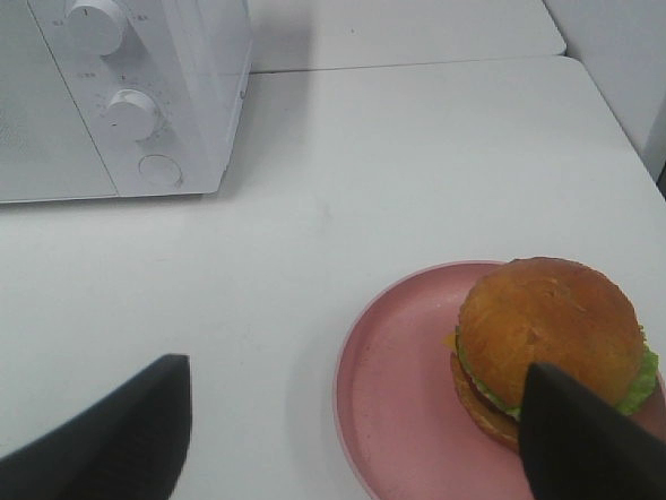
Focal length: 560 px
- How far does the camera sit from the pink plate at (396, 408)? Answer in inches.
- 14.9 in
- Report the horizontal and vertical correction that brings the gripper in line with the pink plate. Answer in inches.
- 1.1 in right and 6.3 in down
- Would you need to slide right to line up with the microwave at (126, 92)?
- No
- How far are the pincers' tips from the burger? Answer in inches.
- 8.2 in
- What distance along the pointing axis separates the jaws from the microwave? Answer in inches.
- 14.3 in
